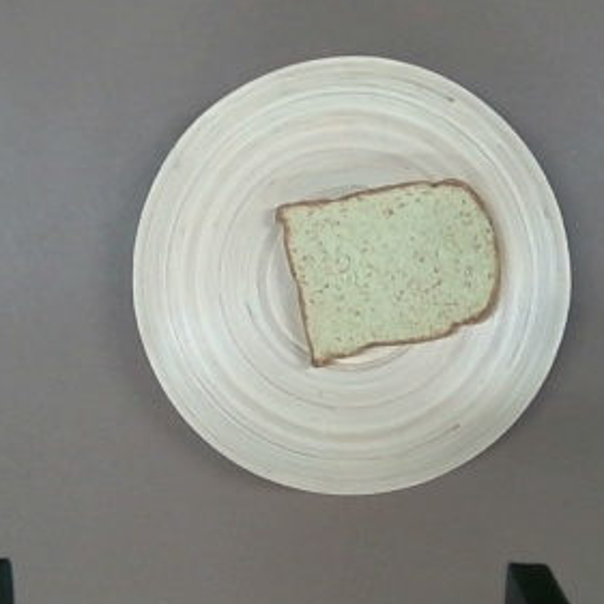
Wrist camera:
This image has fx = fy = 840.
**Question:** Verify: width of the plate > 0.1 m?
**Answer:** yes

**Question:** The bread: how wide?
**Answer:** roughly 0.144 m

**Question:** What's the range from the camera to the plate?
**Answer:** roughly 0.617 m

